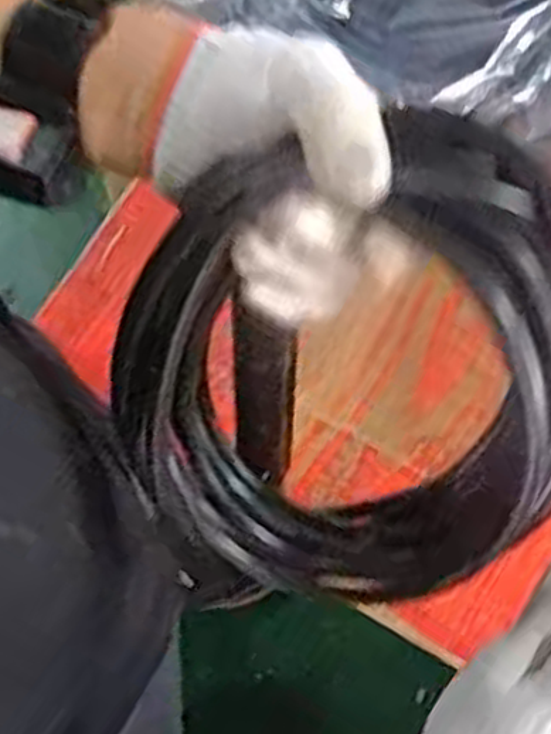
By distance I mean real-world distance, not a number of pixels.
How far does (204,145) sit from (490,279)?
133 mm

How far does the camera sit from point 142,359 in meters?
0.469

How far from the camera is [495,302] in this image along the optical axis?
403 millimetres

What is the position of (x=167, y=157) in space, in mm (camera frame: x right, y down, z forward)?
(-46, -89, 453)

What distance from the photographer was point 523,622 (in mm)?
457

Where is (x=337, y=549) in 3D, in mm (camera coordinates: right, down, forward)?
(32, 94, 506)

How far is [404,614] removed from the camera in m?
0.753

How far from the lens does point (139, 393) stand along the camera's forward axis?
472mm

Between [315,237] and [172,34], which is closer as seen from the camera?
[315,237]

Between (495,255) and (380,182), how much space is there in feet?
0.189

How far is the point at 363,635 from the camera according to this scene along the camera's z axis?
1030 millimetres

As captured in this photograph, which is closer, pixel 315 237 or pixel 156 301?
pixel 315 237

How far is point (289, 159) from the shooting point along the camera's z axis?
402mm

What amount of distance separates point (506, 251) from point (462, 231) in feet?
0.062

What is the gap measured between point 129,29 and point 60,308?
16.41 inches

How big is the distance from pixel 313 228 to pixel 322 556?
18.5 cm

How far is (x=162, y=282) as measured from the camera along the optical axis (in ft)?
1.504

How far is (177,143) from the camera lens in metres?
0.446

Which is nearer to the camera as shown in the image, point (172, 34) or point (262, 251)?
point (262, 251)

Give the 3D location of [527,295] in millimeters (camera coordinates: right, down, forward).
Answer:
(101, -28, 399)

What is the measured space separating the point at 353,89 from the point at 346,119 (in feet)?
0.051
